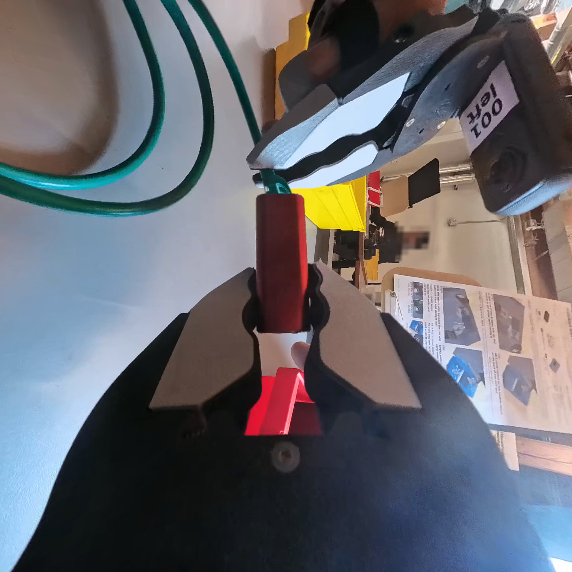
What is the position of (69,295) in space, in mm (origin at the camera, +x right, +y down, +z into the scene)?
(-103, 4, 115)

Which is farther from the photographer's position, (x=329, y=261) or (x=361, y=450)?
(x=329, y=261)

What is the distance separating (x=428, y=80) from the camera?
129 millimetres

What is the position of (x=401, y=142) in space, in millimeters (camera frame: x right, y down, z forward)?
(82, -101, 172)

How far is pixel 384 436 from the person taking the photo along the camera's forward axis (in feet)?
0.189

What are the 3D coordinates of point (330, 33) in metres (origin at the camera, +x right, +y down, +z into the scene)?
(0.023, -0.134, 0.128)

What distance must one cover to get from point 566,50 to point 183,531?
5.464 metres

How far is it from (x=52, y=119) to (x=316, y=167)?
13.3cm

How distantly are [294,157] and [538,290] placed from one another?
5.319 meters

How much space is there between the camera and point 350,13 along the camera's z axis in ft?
0.398

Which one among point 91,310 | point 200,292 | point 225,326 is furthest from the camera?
point 200,292

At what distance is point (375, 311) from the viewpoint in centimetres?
9.4

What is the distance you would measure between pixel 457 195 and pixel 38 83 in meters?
5.927

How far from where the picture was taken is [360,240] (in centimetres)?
183.6

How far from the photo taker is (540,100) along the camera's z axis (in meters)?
0.125

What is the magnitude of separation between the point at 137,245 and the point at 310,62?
0.143m

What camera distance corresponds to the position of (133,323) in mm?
145

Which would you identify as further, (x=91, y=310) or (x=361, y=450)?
(x=91, y=310)

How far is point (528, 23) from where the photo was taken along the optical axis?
136 mm

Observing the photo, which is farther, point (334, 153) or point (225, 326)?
point (334, 153)

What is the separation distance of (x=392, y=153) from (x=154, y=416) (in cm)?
21.0

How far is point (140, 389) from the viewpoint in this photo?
0.066 m

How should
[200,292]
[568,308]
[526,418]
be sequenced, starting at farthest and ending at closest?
[568,308] > [526,418] > [200,292]
